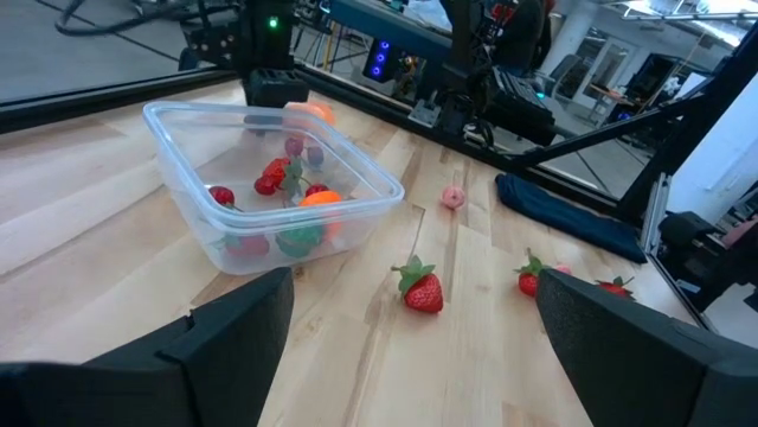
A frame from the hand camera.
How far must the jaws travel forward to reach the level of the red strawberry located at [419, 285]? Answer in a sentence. The along-axis distance from the fingertips to the red strawberry located at [419, 285] works out to 20.3 centimetres.
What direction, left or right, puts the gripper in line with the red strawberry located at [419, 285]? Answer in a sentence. Relative to the gripper, the red strawberry located at [419, 285] is on the right.
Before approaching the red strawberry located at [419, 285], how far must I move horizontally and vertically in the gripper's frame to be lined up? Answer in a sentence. To center the red strawberry located at [419, 285] on the tool axis, the gripper moves 2.2 centimetres to the right and 11.6 centimetres down.
